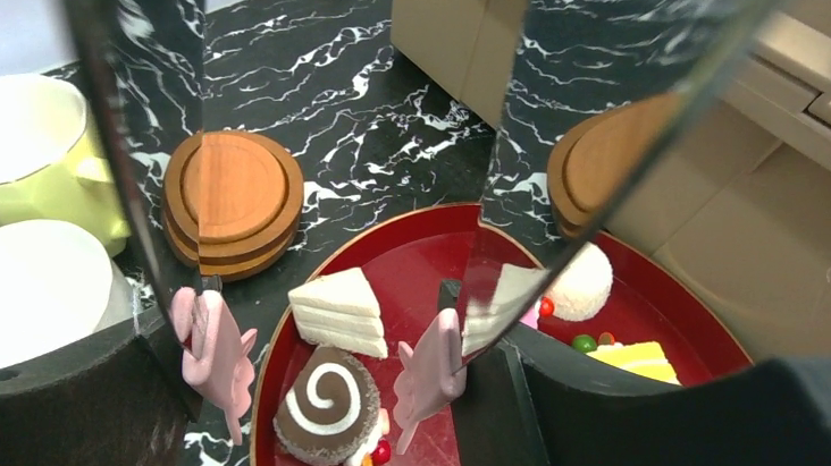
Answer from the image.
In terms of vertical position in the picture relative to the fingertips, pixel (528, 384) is further down.
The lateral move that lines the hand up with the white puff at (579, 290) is 155 mm to the right.
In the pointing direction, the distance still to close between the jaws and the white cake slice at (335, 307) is 60 mm.
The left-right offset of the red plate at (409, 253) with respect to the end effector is 51 mm to the right.
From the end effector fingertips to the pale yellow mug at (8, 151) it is 204 mm.
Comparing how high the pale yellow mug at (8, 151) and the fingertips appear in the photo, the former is higher.
